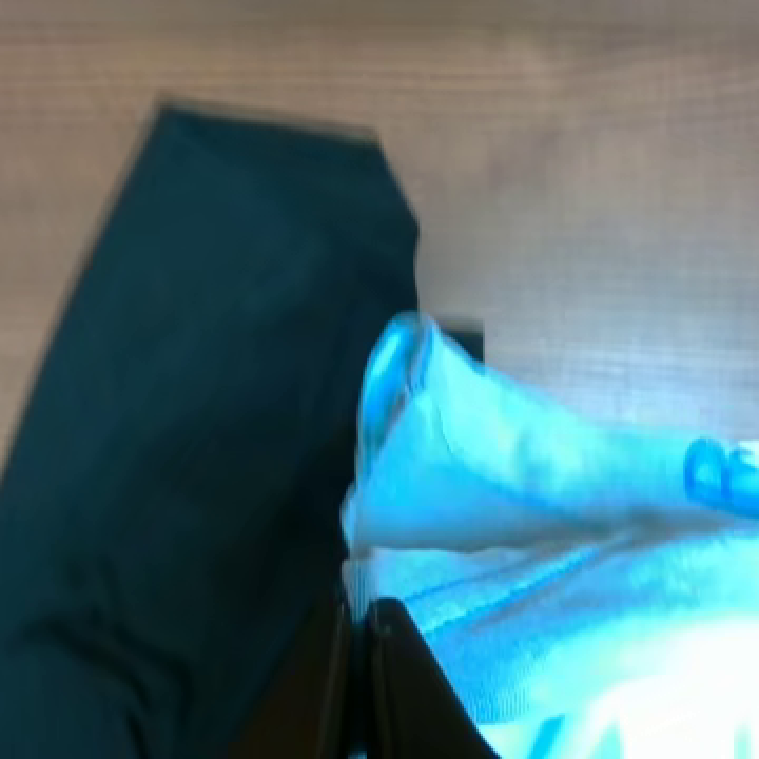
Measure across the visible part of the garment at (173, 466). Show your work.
True span: about 16.9 cm
Endpoints: (27, 408), (338, 532)
Span in pixels = sqrt((338 - 27)^2 + (532 - 408)^2) = 335 px
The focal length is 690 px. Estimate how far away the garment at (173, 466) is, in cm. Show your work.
Distance from the camera = focal length * true span / span in pixels = 690 * 16.9 / 335 = 34.8 cm
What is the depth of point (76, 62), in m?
0.371
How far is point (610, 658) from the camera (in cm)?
28.0
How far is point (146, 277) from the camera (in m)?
0.340
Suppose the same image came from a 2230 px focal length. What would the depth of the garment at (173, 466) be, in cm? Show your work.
Distance from the camera = focal length * true span / span in pixels = 2230 * 16.9 / 335 = 112.5 cm
